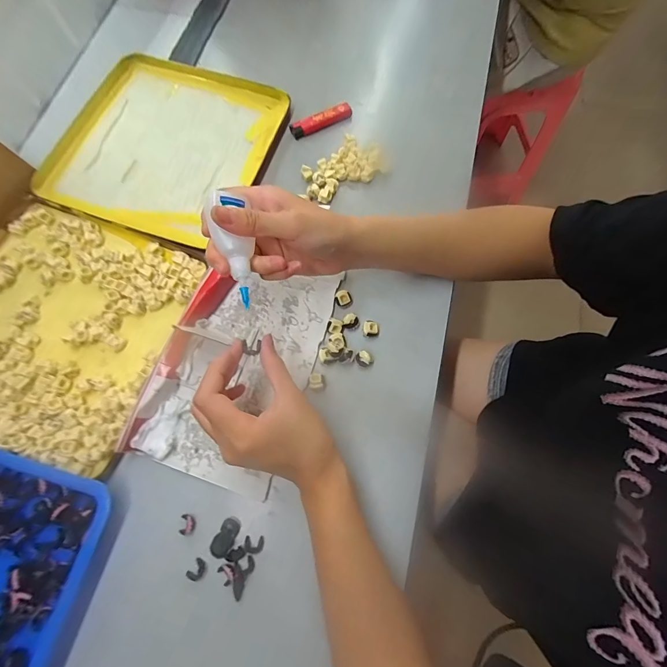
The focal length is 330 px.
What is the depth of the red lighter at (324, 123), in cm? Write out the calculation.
Endpoints: (291, 133), (351, 108)
Actual size ≈ 8.1 cm
Size in pixels = √((351 − 291)² + (133 − 108)²) = 65 px
Distance from the camera = focal length × actual size ÷ size in pixels = 330 × 8.1 ÷ 65 = 41.1 cm
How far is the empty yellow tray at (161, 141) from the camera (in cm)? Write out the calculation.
Endpoints: (76, 116), (259, 177)
Actual size ≈ 23.6 cm
Size in pixels = √((259 − 76)² + (177 − 116)²) = 193 px
Distance from the camera = focal length × actual size ÷ size in pixels = 330 × 23.6 ÷ 193 = 40.4 cm
